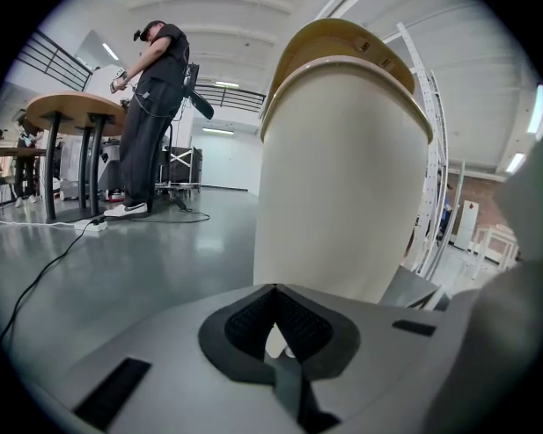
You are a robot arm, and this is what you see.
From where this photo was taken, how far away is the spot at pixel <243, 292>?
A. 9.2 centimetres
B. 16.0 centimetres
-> A.
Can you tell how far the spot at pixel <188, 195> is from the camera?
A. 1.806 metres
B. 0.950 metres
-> A.
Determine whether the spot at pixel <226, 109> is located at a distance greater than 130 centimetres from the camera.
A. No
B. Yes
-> B.
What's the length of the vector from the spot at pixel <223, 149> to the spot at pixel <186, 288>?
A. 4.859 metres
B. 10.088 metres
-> A.
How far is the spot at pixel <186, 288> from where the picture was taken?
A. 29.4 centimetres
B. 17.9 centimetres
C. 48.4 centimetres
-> A.
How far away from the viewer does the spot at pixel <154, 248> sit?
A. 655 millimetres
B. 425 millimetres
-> B.
